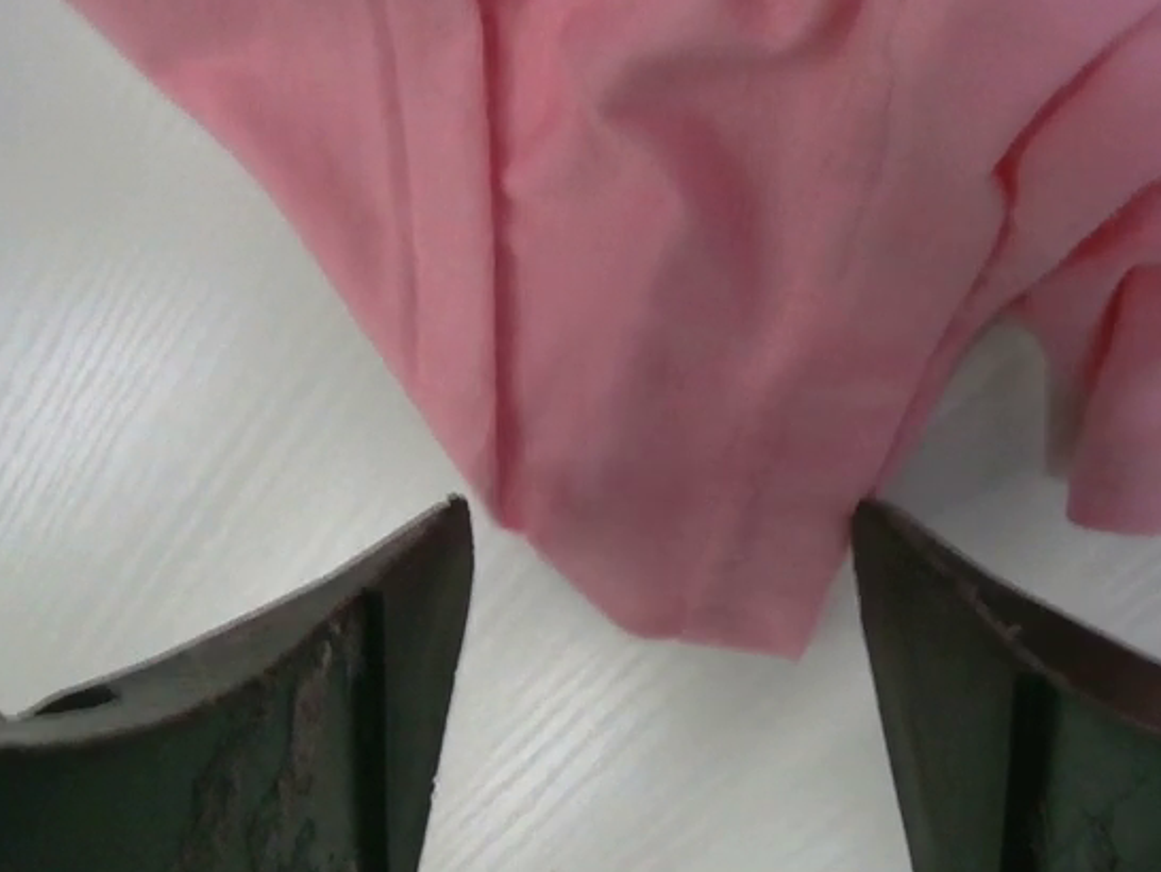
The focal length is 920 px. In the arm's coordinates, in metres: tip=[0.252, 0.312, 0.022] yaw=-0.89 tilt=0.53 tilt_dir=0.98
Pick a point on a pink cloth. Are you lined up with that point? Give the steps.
Pink cloth: pixel (679, 137)
Spot straight below the gripper: (665, 524)
Gap right in the image ≈ 0.002 m
Gap up in the image ≈ 0.061 m
Image right, in the arm's axes = (cos(yaw), sin(yaw)) = (cos(-0.89), sin(-0.89)) = (0.629, -0.777)
Image up, in the arm's axes = (-sin(yaw), cos(yaw)) = (0.777, 0.629)
Move = gap right · image right + gap up · image up = 0.002 · (0.629, -0.777) + 0.061 · (0.777, 0.629) = (0.049, 0.037) m
Target = tip + move = (0.252, 0.312) + (0.049, 0.037) = (0.301, 0.349) m
Distance to move = √(0.049² + 0.037²) = 0.061 m
Lined up (within 0.02 m)? 0.061 ≥ 0.02, so no
